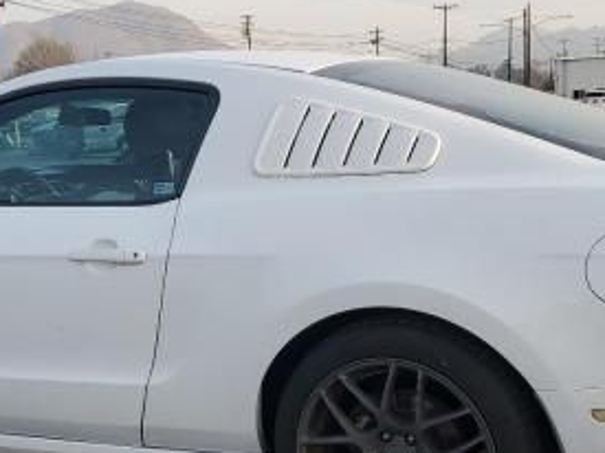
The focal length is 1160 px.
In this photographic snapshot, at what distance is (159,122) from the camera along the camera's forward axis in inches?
146

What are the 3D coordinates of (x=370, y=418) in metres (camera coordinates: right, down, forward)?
(0.19, 0.54, 3.26)

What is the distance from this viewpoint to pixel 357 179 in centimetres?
333

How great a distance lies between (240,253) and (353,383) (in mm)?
504

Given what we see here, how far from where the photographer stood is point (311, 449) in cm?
333

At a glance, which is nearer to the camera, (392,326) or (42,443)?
(392,326)

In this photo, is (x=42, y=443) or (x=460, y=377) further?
(x=42, y=443)

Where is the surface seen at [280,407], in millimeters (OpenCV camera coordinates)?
(-64, 526, 3337)

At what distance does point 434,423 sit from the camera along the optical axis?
125 inches

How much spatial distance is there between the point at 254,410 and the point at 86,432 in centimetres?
62

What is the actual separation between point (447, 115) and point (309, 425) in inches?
38.1

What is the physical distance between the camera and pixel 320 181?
3379 millimetres

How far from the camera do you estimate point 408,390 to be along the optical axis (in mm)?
3231

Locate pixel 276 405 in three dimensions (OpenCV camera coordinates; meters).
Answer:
(-0.08, 0.53, 3.42)

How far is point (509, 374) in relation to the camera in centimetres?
311

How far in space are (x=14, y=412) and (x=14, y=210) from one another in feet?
2.19

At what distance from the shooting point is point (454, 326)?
3.14m

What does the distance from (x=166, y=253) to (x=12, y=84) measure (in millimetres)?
942

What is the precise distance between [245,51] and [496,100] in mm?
870

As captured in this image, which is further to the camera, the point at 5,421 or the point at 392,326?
the point at 5,421

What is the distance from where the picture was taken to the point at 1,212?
3817 mm
